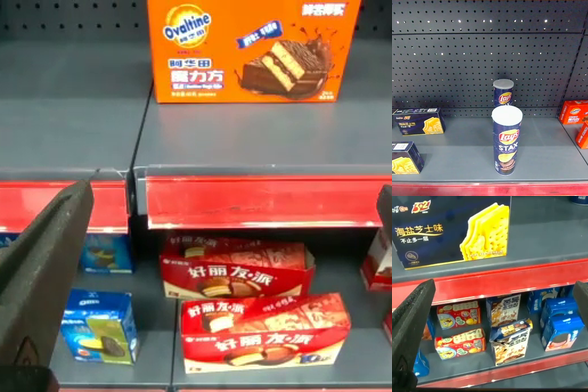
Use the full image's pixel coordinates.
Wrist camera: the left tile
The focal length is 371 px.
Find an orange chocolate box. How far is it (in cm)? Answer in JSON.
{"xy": [250, 51], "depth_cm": 28.8}
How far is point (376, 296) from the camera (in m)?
0.601
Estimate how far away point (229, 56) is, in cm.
29.0
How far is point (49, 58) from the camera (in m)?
0.402
